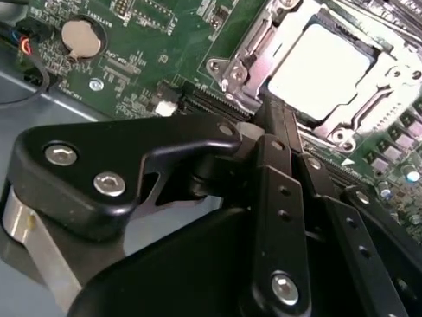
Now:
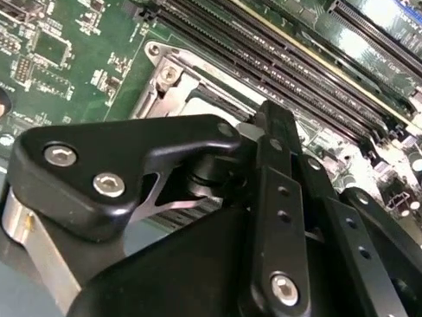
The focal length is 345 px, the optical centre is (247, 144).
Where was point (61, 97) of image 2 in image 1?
[162, 31]
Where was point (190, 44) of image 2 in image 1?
out of view
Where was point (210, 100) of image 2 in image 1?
[329, 28]
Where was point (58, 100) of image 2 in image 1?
[157, 36]
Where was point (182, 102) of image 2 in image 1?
[299, 31]
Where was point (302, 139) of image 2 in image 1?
[418, 75]
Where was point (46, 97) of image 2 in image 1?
[145, 32]
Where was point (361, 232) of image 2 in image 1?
on the gripper
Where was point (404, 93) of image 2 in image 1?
out of view
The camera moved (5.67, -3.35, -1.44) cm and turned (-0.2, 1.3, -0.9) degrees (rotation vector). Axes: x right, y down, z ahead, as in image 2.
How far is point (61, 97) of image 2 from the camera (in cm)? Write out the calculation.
Match in image 1: (162, 31)
Lens distortion: small
With the camera's turn undone = (162, 31) rotated by (0.2, -1.3, 0.9) degrees = (155, 28)
Disparity in x = 155 - 61 = 94 px
Pixels from centre = 155 - 247 = -92 px
Depth = (focal length * move right - pixels from centre * move ahead) / disparity = (345 * 5.67 - (-92) * (-1.44)) / 94 = (1956.15 - 132.48) / 94 = 1823.67 / 94 = 19.4 cm
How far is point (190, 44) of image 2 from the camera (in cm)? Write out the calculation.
Match in image 1: out of view, so can't triangulate
Depth by eye ~ 17.2 cm
